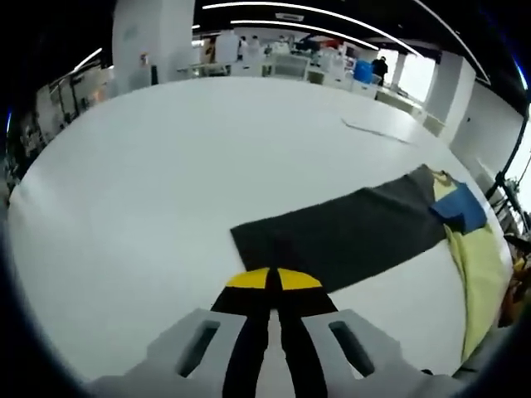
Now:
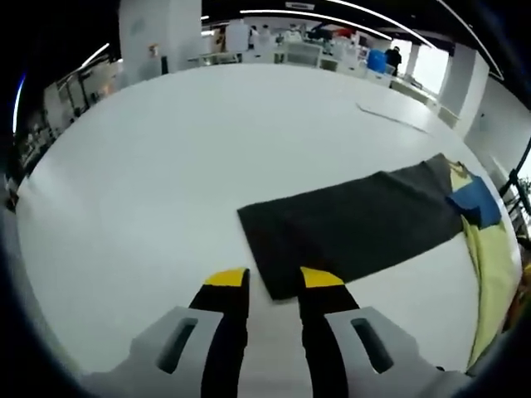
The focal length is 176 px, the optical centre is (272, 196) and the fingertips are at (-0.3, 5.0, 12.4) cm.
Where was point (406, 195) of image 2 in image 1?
[389, 208]
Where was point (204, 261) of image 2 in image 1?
[200, 276]
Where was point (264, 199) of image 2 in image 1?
[254, 218]
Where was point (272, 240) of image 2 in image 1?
[263, 257]
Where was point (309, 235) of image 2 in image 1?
[297, 250]
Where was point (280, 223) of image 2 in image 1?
[270, 241]
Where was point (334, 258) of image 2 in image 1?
[320, 271]
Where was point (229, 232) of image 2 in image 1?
[222, 249]
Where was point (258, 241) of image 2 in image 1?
[248, 258]
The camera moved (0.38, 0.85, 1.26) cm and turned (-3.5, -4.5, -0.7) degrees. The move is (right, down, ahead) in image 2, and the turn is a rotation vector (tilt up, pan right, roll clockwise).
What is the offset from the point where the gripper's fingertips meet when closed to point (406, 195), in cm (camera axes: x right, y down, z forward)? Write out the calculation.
Same point in image 1: (389, 208)
Lens distortion: too large to triangulate
Estimated depth: about 18.2 cm
Right of the camera: about 17.4 cm
Down from the camera: about -0.1 cm
From the fingertips = (right, down, depth) - fingertips = (17.4, -0.1, 18.2) - (-0.3, 5.0, 12.4) = (17.7, -5.1, 5.8) cm
Between the fingers? no
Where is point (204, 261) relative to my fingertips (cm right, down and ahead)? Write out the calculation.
Same point in image 1: (200, 276)
Lens distortion: too large to triangulate
Estimated depth: about 13.0 cm
Right of the camera: about -5.6 cm
Down from the camera: about 5.4 cm
From the fingertips = (right, down, depth) - fingertips = (-5.6, 5.4, 13.0) - (-0.3, 5.0, 12.4) = (-5.3, 0.4, 0.6) cm
Between the fingers? no
